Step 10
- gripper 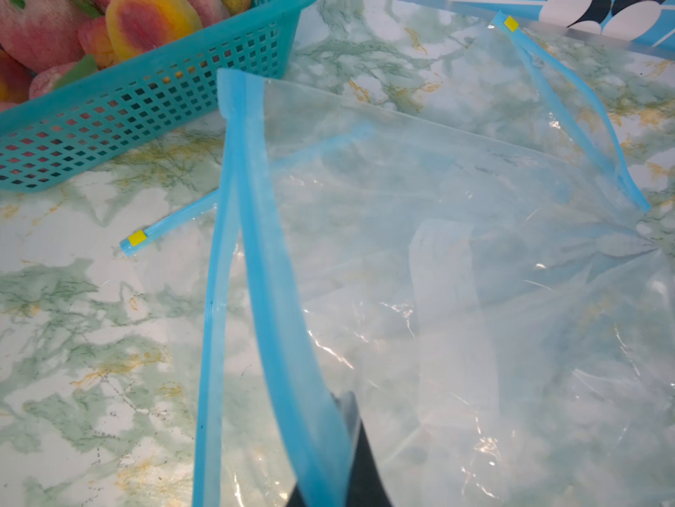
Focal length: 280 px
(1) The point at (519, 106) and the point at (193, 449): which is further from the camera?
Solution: point at (519, 106)
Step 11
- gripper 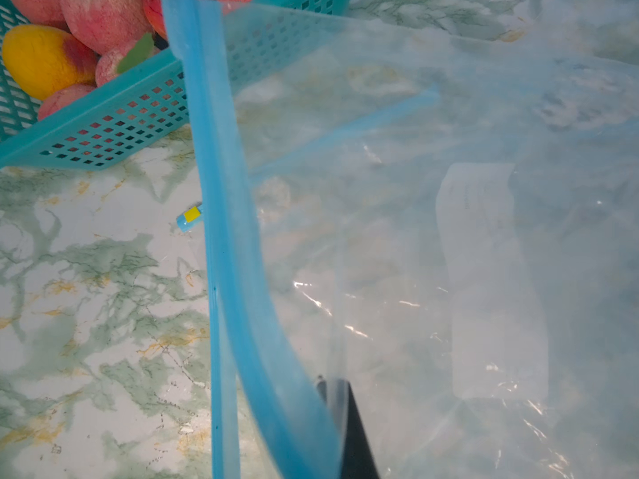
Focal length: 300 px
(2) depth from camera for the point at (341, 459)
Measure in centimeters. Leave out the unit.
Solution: 6.8
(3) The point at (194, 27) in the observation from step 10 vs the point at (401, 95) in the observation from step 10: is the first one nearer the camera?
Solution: yes
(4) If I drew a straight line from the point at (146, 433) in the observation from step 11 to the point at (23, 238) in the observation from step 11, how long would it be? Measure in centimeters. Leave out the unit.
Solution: 21.5
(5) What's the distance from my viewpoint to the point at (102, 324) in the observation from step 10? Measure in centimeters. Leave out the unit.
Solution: 24.6
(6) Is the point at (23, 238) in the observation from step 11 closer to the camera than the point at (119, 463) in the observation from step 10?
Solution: no
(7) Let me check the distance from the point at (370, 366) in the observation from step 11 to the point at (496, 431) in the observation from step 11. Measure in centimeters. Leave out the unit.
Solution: 10.8
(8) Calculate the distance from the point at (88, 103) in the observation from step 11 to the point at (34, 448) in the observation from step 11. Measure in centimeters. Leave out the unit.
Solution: 28.5
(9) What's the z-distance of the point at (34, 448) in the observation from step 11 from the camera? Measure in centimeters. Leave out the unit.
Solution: 27.2
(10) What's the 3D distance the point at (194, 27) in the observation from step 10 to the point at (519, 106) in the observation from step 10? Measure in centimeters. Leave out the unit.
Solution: 35.7
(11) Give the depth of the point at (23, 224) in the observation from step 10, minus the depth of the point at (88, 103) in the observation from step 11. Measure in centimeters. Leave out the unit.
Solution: 5.6
